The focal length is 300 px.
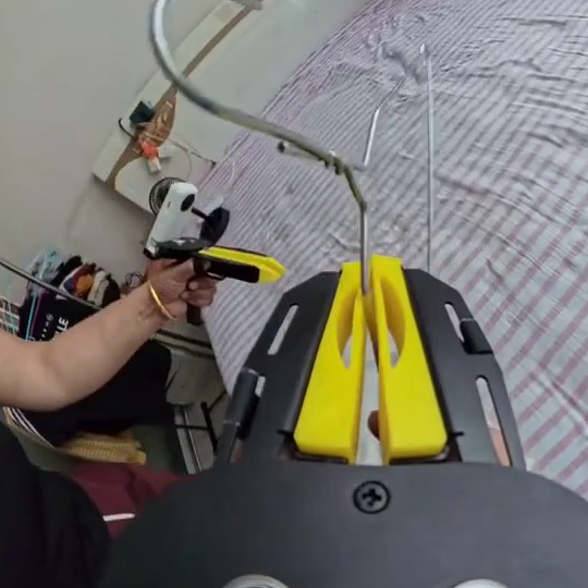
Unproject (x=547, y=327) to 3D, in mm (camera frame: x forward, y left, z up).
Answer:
(329, -350, -57)

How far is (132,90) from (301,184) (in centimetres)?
103.5

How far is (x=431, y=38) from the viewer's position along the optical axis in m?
0.698

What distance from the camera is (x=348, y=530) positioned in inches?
1.71

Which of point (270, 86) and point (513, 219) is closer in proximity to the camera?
point (513, 219)

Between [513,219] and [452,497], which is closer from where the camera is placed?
[452,497]

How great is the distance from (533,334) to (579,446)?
0.582 ft

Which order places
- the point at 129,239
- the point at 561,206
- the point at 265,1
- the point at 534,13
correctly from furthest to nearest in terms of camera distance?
the point at 129,239 > the point at 265,1 > the point at 534,13 > the point at 561,206

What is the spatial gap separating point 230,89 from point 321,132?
0.662 m

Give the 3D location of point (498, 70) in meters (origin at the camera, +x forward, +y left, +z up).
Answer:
(0.491, -0.465, 0.543)

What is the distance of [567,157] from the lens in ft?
1.130

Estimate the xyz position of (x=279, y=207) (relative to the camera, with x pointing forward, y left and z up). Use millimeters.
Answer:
(938, 52, 268)

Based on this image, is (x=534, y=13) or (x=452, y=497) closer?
(x=452, y=497)

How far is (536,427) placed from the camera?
0.306m

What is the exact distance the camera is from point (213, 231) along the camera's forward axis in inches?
46.58

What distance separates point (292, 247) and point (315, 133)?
43.7cm

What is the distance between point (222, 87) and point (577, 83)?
1.394 m

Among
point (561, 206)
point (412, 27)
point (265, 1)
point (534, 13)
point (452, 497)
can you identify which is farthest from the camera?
point (265, 1)

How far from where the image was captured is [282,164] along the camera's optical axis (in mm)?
1019

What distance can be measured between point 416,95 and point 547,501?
2.967 ft

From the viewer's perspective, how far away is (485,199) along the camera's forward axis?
1.500 ft

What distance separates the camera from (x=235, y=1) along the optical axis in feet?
3.289

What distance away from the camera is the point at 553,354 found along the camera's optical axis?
0.315m
